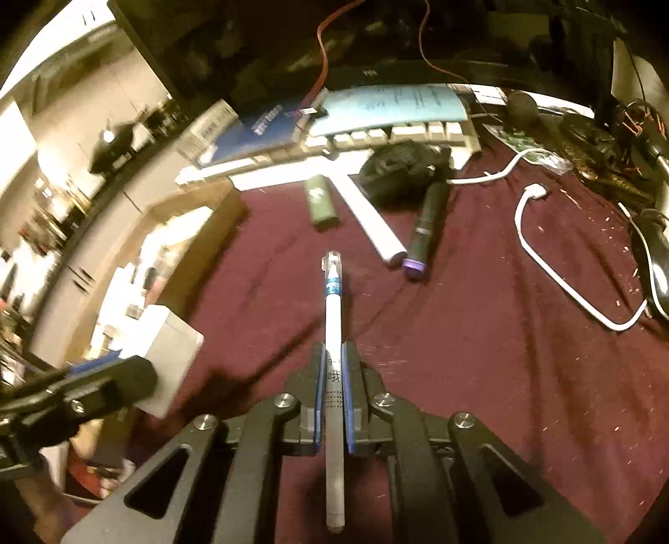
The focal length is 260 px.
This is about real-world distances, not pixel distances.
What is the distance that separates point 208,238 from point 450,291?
0.666 feet

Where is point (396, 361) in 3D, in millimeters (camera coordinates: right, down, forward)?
(32, 41, 125)

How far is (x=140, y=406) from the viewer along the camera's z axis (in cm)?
7.6

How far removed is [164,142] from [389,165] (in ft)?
4.021

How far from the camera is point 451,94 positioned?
0.215 meters

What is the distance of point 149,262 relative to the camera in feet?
0.728

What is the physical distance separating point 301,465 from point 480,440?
91mm

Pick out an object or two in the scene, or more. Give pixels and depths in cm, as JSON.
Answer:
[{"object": "white pen", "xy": [333, 318], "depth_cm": 13.1}]

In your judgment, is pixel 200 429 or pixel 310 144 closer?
pixel 200 429

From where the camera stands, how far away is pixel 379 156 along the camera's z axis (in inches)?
7.52

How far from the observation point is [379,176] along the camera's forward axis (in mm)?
173

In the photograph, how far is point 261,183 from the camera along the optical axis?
0.279m

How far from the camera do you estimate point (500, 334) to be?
0.113 m

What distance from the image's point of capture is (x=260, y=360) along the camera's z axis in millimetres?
148

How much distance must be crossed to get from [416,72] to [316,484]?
0.409 m

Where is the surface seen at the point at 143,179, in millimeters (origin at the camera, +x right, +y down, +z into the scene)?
(-819, -438, 815)

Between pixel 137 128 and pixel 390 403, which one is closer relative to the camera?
pixel 390 403
